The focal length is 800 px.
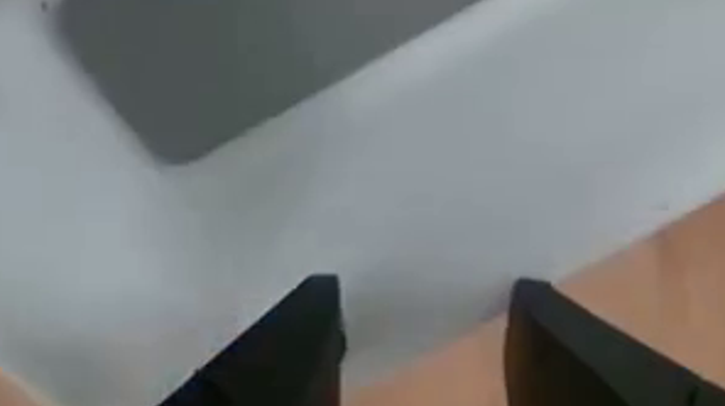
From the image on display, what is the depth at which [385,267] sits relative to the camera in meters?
0.143

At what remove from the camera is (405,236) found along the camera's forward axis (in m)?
0.142

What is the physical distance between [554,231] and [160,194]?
0.231ft

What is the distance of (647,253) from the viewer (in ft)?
0.613

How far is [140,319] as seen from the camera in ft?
0.483

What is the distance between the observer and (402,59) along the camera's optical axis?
135 mm

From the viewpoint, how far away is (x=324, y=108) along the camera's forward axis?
0.448ft

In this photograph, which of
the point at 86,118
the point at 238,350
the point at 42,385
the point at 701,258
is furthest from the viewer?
the point at 701,258

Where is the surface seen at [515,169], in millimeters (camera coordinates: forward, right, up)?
(141, 27, 6)

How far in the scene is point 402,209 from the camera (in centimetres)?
14.1

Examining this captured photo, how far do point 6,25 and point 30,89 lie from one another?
0.036ft

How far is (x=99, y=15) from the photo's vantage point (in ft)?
0.393

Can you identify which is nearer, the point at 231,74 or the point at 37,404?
the point at 231,74

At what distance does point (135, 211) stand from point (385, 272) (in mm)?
46

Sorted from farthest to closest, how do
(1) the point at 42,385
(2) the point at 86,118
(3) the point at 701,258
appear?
(3) the point at 701,258
(1) the point at 42,385
(2) the point at 86,118

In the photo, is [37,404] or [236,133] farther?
[37,404]

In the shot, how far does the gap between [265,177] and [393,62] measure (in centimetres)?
3.0

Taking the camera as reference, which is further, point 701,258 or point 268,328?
point 701,258

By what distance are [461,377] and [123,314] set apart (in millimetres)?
87

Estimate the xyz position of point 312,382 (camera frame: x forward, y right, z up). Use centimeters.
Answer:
(7.3, -0.5, -1.7)

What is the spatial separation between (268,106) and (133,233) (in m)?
0.034

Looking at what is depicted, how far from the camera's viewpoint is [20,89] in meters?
0.124

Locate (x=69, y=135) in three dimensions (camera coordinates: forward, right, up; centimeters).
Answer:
(13.0, -4.8, 1.1)
